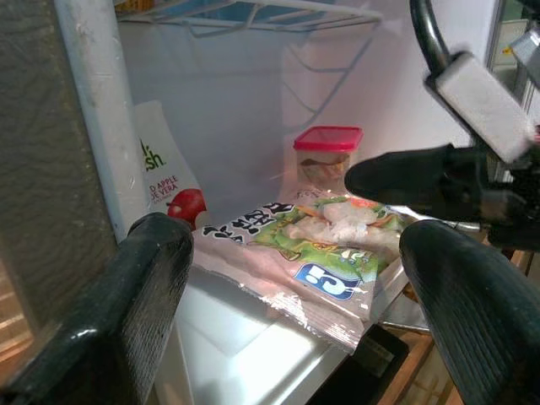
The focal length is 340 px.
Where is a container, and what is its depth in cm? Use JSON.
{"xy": [325, 148], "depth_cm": 36.2}
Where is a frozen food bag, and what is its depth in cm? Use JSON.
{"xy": [312, 253], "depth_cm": 23.9}
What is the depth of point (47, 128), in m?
0.077
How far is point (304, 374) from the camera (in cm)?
19.5
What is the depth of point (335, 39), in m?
0.406
